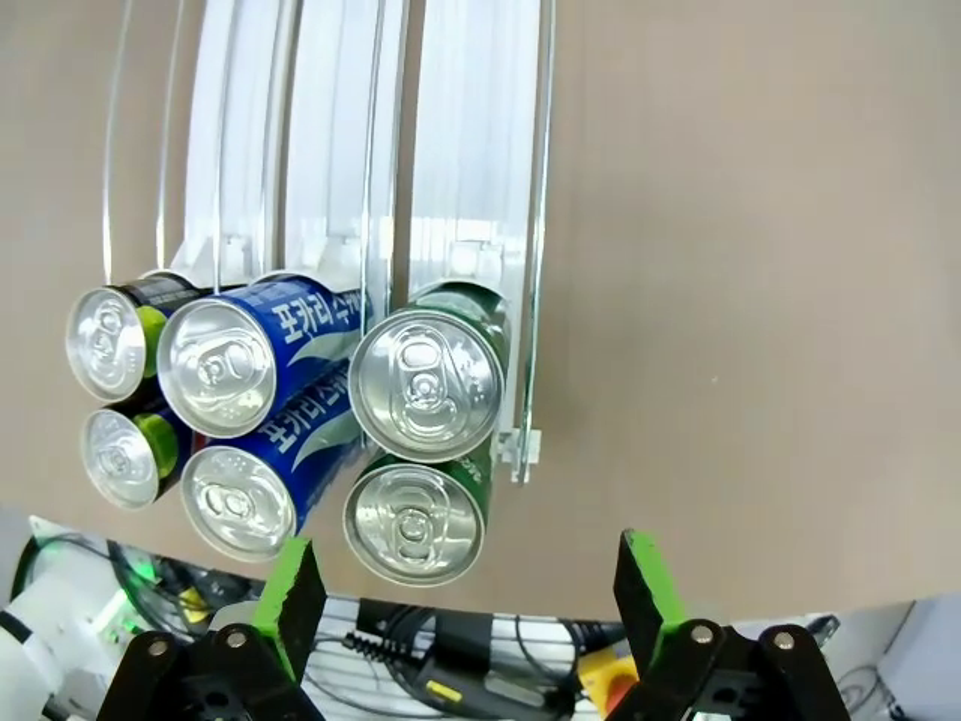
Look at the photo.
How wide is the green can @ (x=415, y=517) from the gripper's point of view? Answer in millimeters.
53 millimeters.
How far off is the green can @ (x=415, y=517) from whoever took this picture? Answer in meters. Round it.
0.19 meters.
